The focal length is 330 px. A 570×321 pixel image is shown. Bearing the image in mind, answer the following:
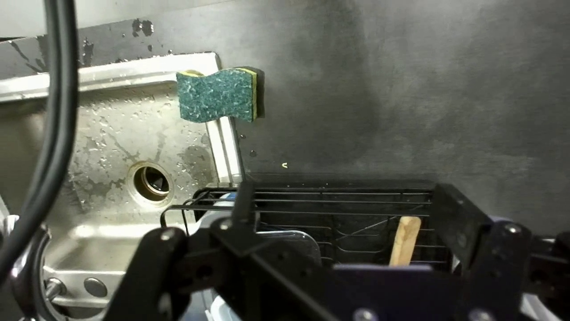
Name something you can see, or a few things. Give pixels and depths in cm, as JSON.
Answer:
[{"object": "sponge", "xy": [216, 96], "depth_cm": 45.3}, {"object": "wooden handle", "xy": [405, 240], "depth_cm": 43.3}]

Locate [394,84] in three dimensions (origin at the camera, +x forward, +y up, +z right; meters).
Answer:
(0.436, 0.102, 0.145)

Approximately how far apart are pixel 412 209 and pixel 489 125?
0.15 m

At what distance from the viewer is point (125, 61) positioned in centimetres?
49.3

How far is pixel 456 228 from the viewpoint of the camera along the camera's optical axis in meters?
0.14

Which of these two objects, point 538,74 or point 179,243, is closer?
point 179,243

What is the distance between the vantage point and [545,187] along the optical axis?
44.6cm

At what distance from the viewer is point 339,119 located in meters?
0.47

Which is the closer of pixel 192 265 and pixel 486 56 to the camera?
pixel 192 265

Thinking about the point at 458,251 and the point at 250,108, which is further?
the point at 250,108

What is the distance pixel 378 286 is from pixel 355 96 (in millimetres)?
389

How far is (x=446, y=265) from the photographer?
18.68 inches

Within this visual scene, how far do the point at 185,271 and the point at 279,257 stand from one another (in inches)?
1.52

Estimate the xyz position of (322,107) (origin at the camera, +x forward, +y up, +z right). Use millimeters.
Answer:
(465, 75, 53)

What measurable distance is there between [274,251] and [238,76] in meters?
0.38

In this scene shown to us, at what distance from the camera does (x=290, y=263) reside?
8.8 cm

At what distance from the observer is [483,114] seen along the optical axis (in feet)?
1.41

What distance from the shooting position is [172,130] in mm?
671
